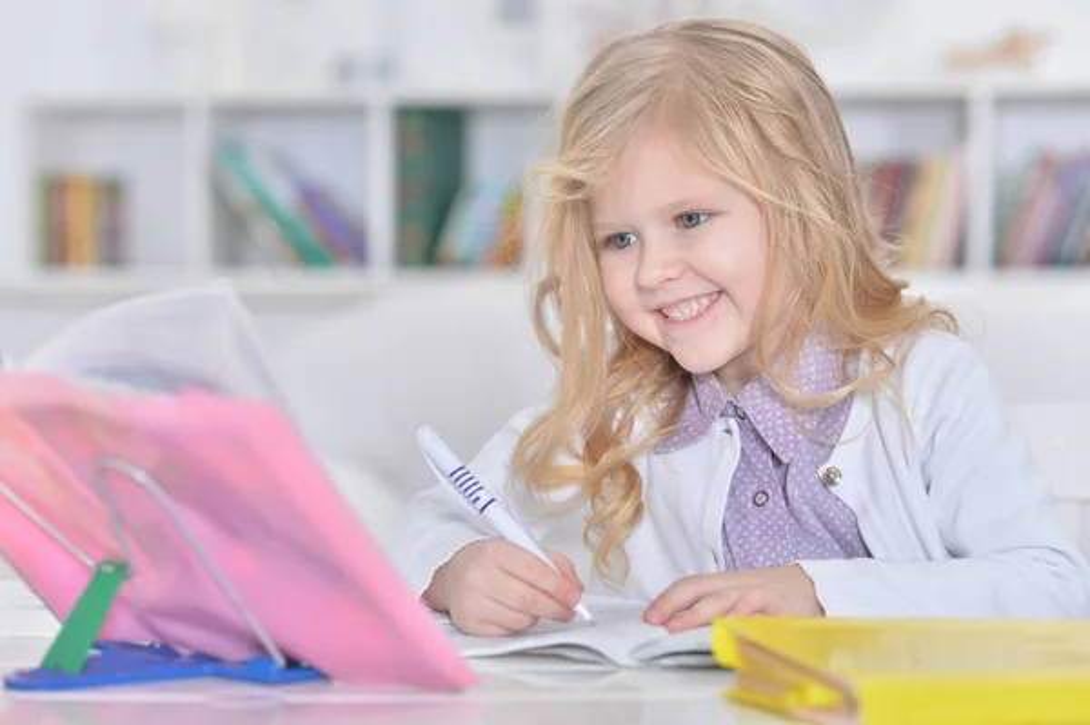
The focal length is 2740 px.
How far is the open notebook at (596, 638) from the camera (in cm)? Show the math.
Opposite edges: (437, 621), (710, 637)
Actual span: about 13.9 cm
Apparent span = sqrt((710 - 437)^2 + (637 - 621)^2) = 273 px
Depth = focal length * actual span / apparent span = 2740 * 13.9 / 273 = 139.5 cm
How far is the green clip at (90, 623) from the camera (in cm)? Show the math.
Opposite edges: (121, 561), (58, 671)
Actual span: about 6.1 cm
Apparent span = sqrt((121 - 58)^2 + (671 - 561)^2) = 127 px
Depth = focal length * actual span / apparent span = 2740 * 6.1 / 127 = 131.6 cm
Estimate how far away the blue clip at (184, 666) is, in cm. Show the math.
Opposite edges: (3, 680), (317, 670)
Actual span: about 15.3 cm
Apparent span = sqrt((317 - 3)^2 + (680 - 670)^2) = 314 px
Depth = focal length * actual span / apparent span = 2740 * 15.3 / 314 = 133.5 cm
